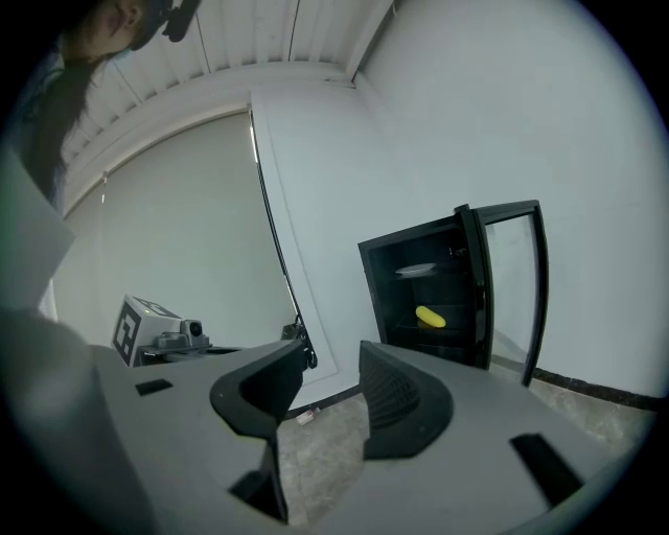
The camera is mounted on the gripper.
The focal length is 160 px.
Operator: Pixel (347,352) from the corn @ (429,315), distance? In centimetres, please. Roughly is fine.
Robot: About 66cm.
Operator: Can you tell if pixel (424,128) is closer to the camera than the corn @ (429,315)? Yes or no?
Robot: no
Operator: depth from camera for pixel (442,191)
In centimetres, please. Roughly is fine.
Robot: That's 86cm.
